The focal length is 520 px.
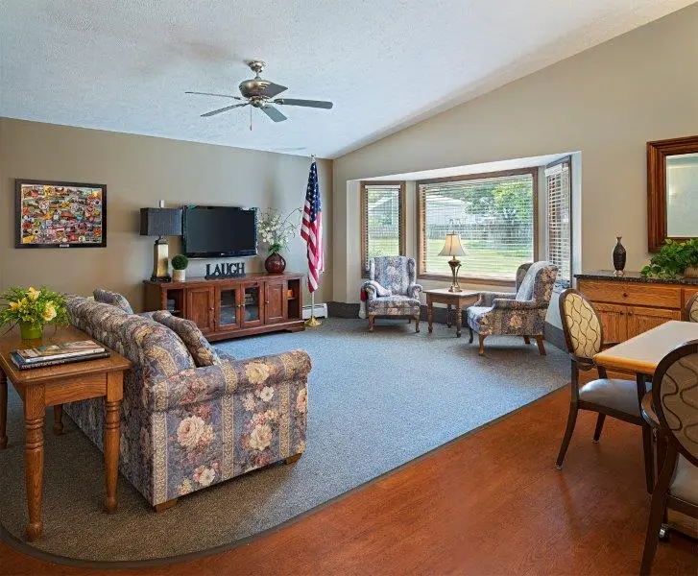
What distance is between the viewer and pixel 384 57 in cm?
483

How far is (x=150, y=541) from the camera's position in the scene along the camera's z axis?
7.20 feet

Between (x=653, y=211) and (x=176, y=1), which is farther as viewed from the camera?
(x=653, y=211)

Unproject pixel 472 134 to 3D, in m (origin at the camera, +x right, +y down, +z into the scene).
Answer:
(1.53, -1.89, 6.39)

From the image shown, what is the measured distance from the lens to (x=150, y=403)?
2338 mm

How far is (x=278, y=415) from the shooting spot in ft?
9.18

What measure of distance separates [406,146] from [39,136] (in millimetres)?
4370

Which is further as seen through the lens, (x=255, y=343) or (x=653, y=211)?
(x=255, y=343)

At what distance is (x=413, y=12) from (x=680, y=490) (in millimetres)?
3775

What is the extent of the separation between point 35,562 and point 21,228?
163 inches

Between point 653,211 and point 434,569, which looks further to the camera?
point 653,211

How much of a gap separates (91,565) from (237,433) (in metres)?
0.83

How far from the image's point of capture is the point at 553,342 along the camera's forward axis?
20.0 feet

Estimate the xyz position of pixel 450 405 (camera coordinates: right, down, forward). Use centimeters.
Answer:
(77, 89, 394)

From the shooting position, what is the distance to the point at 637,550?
83.0 inches

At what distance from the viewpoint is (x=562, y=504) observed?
97.9 inches

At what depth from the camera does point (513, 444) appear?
3.20 m

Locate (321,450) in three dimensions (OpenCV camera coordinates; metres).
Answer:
(-0.17, 0.98, 3.13)

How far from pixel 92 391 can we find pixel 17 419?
1849 millimetres

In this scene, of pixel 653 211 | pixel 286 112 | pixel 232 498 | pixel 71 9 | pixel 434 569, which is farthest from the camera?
pixel 286 112

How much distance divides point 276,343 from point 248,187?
2211 millimetres

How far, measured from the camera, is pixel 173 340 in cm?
249

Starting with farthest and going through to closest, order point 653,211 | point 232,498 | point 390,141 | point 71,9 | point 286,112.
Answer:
point 390,141, point 286,112, point 653,211, point 71,9, point 232,498
